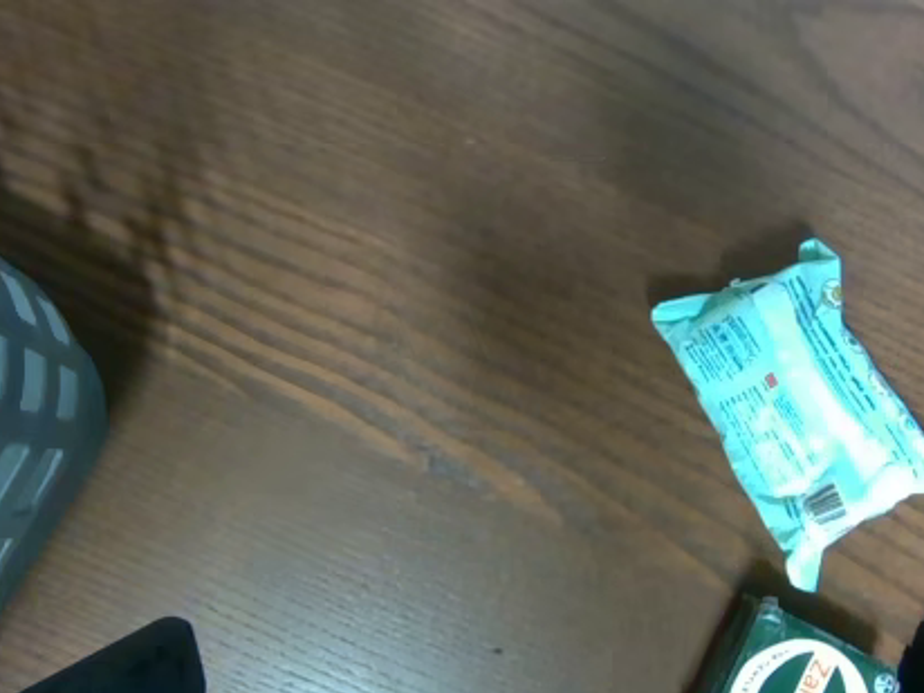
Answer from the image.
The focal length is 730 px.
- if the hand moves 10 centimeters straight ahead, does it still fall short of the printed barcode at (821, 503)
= yes
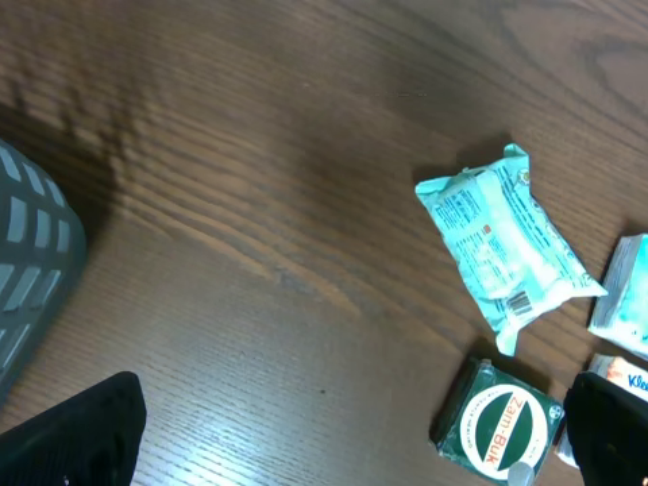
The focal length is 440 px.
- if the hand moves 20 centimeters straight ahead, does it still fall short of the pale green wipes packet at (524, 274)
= no
